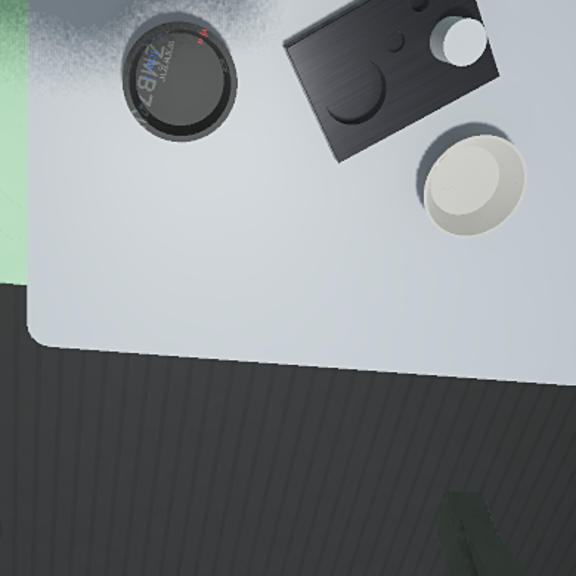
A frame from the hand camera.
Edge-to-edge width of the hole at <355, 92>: 3.7 cm
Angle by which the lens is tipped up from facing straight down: 27°
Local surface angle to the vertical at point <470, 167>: 90°
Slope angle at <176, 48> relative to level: 0°
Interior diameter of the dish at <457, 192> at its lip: 6.1 cm
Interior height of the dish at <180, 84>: 1.4 cm
